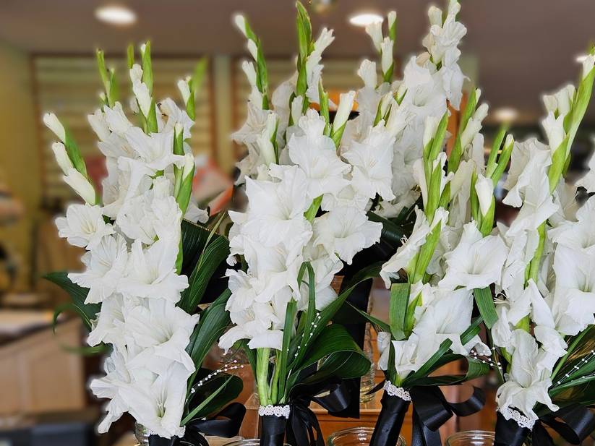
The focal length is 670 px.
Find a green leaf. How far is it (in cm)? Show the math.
Pixel: (202, 264)
Edge pixels: (191, 312), (217, 222)
Span in pixels = sqrt((217 - 191)^2 + (312 - 222)^2) = 94 px
Actual span ≈ 10.6 cm
Depth = focal length * actual span / span in pixels = 670 * 10.6 / 94 = 75.6 cm
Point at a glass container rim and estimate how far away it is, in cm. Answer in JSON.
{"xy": [179, 444], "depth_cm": 75.6}
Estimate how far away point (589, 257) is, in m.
0.70
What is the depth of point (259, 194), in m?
0.68
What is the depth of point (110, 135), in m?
0.78
